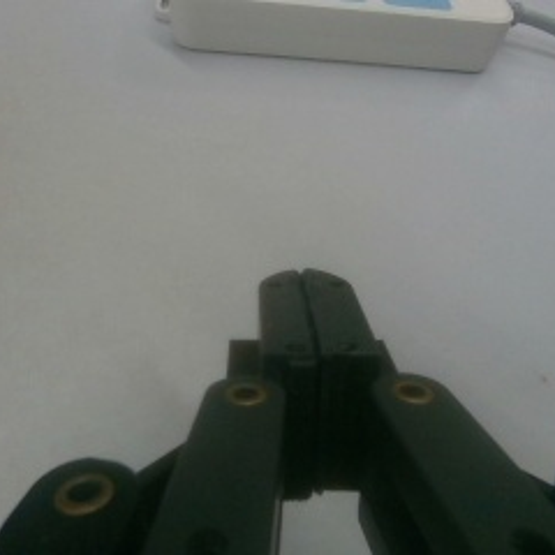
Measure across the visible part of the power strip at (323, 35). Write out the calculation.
Real size ≈ 16.0 cm
Endpoints: (174, 35), (502, 35)
Size in the image = 502 − 174 = 328 px
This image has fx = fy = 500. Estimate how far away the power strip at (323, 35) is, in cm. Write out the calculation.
Depth = focal length × real size ÷ size in the image = 500 × 16.0 ÷ 328 = 24.4 cm
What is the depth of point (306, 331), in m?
0.09
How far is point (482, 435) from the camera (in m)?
0.06
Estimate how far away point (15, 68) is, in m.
0.23
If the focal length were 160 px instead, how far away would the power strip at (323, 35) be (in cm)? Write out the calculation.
Depth = focal length × real size ÷ size in the image = 160 × 16.0 ÷ 328 = 7.8 cm
